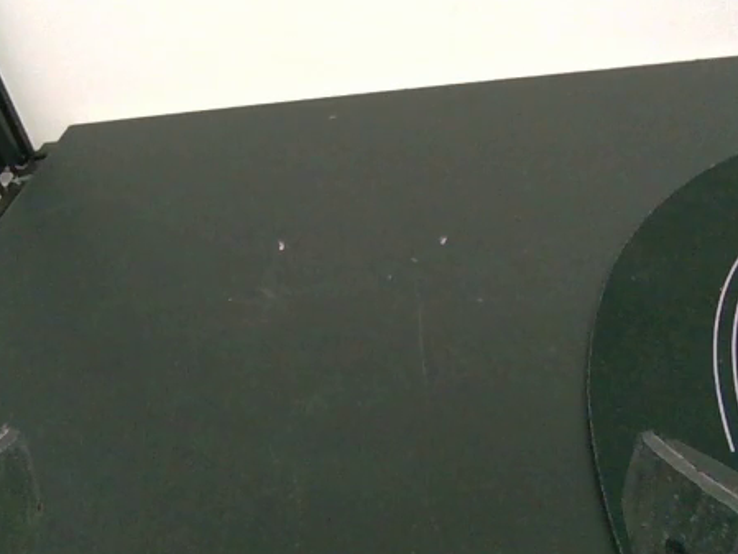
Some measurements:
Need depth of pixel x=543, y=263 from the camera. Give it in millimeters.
313mm

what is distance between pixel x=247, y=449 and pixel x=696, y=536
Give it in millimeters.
189mm

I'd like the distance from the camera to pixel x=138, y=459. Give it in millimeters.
246mm

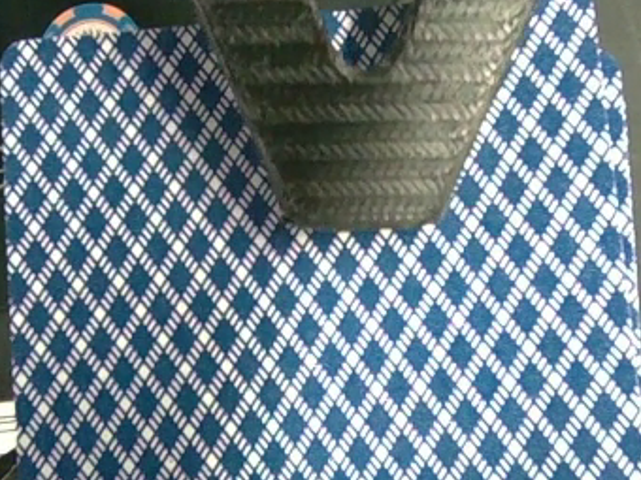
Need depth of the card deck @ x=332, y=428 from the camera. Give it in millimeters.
70mm

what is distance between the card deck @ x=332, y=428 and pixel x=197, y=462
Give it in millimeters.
14mm

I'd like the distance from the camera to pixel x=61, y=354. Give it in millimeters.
73mm

